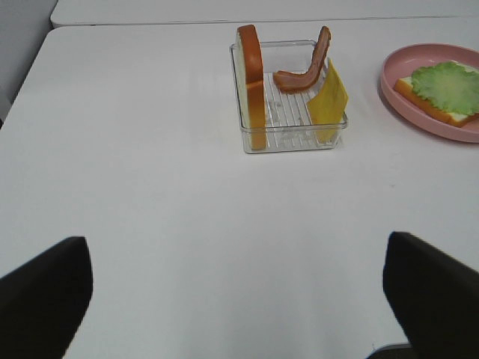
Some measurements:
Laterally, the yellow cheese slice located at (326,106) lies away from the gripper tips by 0.125 meters to the right.
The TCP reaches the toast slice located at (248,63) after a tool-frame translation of 0.017 meters to the right, 0.030 meters up and 0.322 meters forward.
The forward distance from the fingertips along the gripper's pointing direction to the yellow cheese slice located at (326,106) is 0.391 meters.
